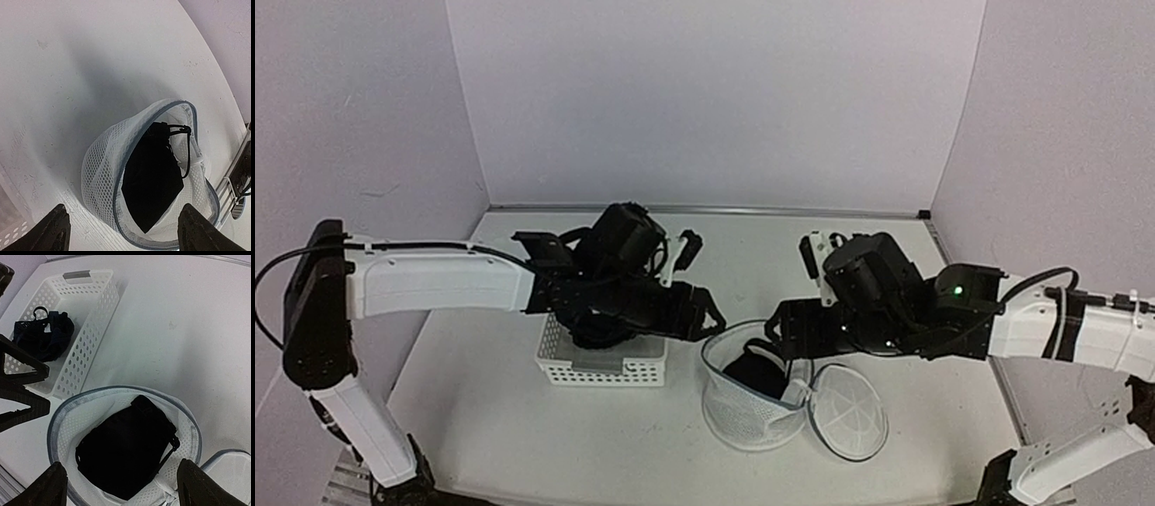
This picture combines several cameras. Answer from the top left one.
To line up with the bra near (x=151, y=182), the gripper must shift right.
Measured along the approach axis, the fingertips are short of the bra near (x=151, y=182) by 95 mm.
